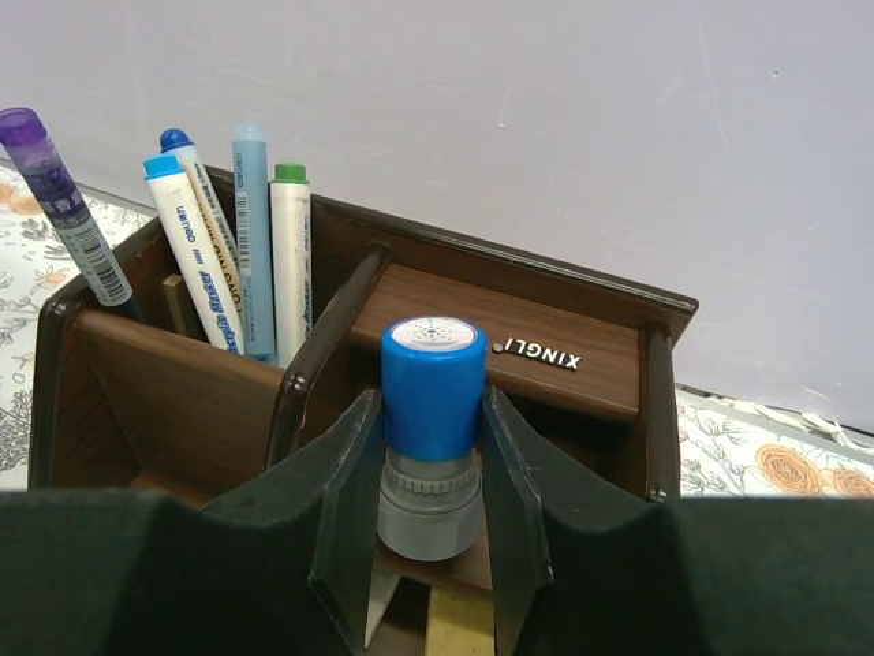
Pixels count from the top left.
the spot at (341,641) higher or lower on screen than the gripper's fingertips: Lower.
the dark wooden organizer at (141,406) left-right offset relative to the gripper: Left 97 mm.
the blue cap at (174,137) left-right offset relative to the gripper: Left 90 mm.
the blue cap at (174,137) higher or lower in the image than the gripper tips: Higher.
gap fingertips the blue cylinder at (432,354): 25 mm.
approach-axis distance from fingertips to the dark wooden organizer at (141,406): 13 mm.
